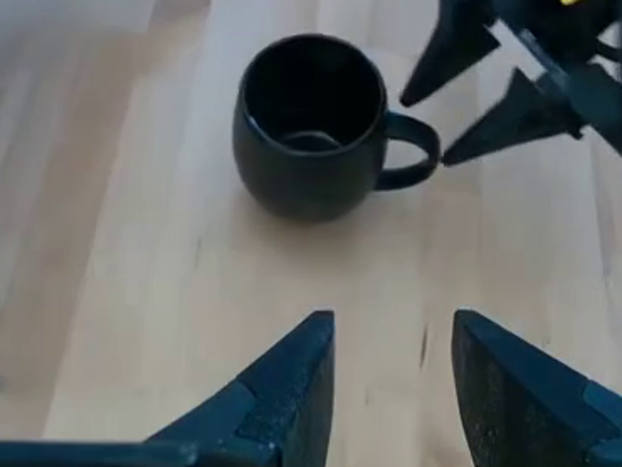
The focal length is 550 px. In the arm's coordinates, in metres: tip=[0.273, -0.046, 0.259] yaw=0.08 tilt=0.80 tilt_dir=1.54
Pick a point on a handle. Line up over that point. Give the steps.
Handle: at (405, 130)
Going straight down, the gripper lands at: (314, 443)
Offset right in the image: about 0.049 m
Offset up in the image: about 0.179 m
Image right, in the arm's axes = (cos(yaw), sin(yaw)) = (cos(0.08), sin(0.08)) = (0.997, 0.080)
Image up, in the arm's axes = (-sin(yaw), cos(yaw)) = (-0.080, 0.997)
Move = offset right * image right + offset up * image up = 0.049 * (0.997, 0.080) + 0.179 * (-0.080, 0.997) = (0.035, 0.182) m
New position = tip + move = (0.273, -0.046) + (0.035, 0.182) = (0.308, 0.136) m
Length of the move = sqrt(0.035^2 + 0.182^2) = 0.185 m
Lined up before moving (within 0.02 m)? 0.185 >= 0.02, so no
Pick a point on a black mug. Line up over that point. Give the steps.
Black mug: at (315, 128)
Going straight down, the gripper lands at: (314, 443)
Offset right in the image: about -0.006 m
Offset up in the image: about 0.203 m
Image right, in the arm's axes = (cos(yaw), sin(yaw)) = (cos(0.08), sin(0.08)) = (0.997, 0.080)
Image up, in the arm's axes = (-sin(yaw), cos(yaw)) = (-0.080, 0.997)
Move = offset right * image right + offset up * image up = -0.006 * (0.997, 0.080) + 0.203 * (-0.080, 0.997) = (-0.022, 0.202) m
New position = tip + move = (0.273, -0.046) + (-0.022, 0.202) = (0.251, 0.156) m
Length of the move = sqrt((-0.022)^2 + 0.202^2) = 0.203 m
Lined up before moving (within 0.02 m)? 0.203 >= 0.02, so no
